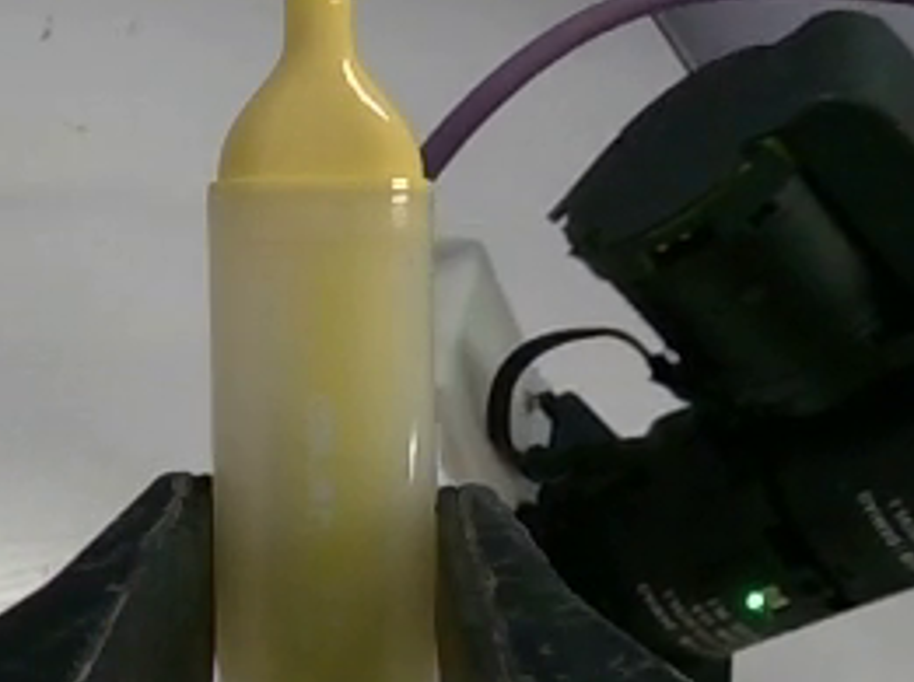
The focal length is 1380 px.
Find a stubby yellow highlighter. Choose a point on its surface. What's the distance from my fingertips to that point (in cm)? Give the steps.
Where the fingertips would meet: at (327, 508), depth: about 14.9 cm
Stubby yellow highlighter: at (320, 201), depth: about 13.5 cm
Forward = object depth - fingertip depth = 13.5 - 14.9 = -1.4 cm
Right of the fingertips: about 0.0 cm
Down from the fingertips: about -3.2 cm
Total distance = sqrt(forward^2 + right^2 + down^2) = sqrt((-1.4)^2 + 0.0^2 + (-3.2)^2) = 3.5 cm
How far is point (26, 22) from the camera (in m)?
0.556
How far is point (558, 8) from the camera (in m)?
0.819
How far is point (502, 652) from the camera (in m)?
0.095
